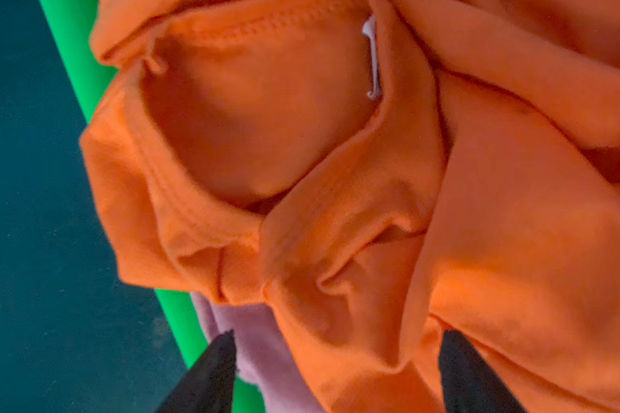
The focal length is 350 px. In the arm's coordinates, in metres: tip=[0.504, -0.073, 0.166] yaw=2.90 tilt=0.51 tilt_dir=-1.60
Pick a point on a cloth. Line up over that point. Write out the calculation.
Cloth: at (264, 363)
Spot straight below the gripper: (333, 329)
Error right in the image ≈ -0.029 m
Error up in the image ≈ -0.023 m
Image right, in the arm's axes = (cos(yaw), sin(yaw)) = (cos(2.90), sin(2.90)) = (-0.971, 0.239)
Image up, in the arm's axes = (-sin(yaw), cos(yaw)) = (-0.239, -0.971)
Move = error right × image right + error up × image up = -0.029 × (-0.971, 0.239) + (-0.023) × (-0.239, -0.971) = (0.034, 0.015) m
Goal = tip + move = (0.504, -0.073) + (0.034, 0.015) = (0.538, -0.058) m
Length of the move = √(0.034² + 0.015²) = 0.037 m
Lined up already (within 0.02 m)? 0.037 ≥ 0.02, so no
